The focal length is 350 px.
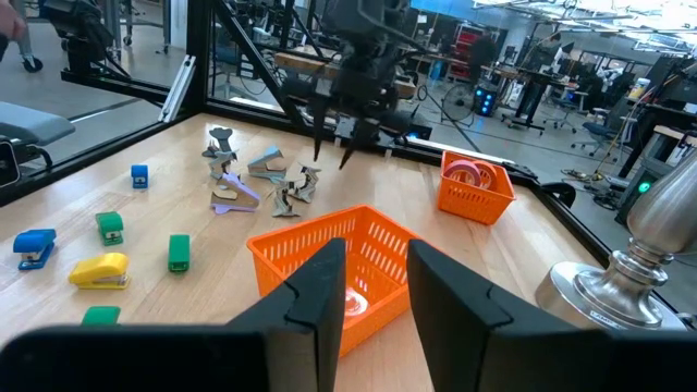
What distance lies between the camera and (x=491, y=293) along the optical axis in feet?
0.227

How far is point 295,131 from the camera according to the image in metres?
0.733

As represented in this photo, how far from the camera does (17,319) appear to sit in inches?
9.51

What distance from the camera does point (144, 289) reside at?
288 mm

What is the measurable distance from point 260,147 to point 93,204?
0.959 ft

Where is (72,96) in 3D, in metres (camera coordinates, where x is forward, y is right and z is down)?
(2.591, -2.040, -0.738)

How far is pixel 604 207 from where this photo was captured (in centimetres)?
342.2

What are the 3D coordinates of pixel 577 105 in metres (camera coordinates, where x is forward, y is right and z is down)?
(3.970, 2.631, -1.031)

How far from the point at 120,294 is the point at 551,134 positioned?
4.663 meters

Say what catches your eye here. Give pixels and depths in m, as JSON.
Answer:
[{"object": "pink tape roll", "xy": [469, 172], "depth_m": 0.585}]

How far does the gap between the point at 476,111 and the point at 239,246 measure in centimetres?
408.5

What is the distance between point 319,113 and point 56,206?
319 millimetres

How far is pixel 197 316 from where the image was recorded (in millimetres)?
276

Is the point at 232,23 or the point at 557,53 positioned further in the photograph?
the point at 557,53

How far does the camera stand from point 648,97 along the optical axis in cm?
317.4

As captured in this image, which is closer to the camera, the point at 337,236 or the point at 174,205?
the point at 337,236

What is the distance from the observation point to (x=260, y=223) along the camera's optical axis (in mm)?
411

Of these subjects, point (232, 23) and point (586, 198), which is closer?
point (232, 23)
